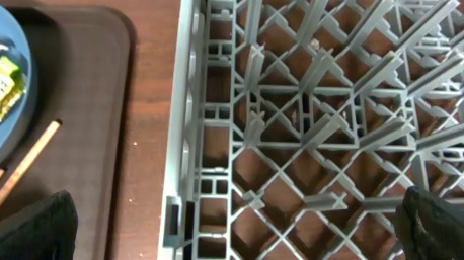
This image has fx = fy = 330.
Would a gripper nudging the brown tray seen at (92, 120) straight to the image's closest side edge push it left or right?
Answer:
Left.
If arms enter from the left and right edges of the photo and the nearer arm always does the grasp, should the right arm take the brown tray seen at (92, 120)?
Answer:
No.
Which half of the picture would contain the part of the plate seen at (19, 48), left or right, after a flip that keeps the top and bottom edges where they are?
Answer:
Right.
